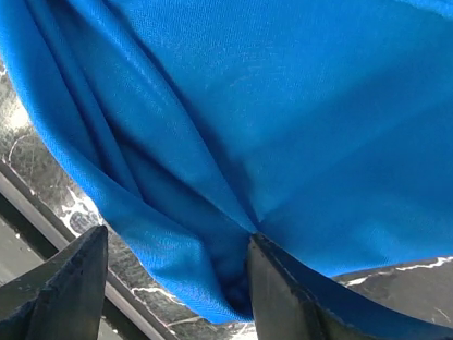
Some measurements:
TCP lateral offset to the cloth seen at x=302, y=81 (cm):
right by 3.5
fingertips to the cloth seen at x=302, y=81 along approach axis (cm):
1.4
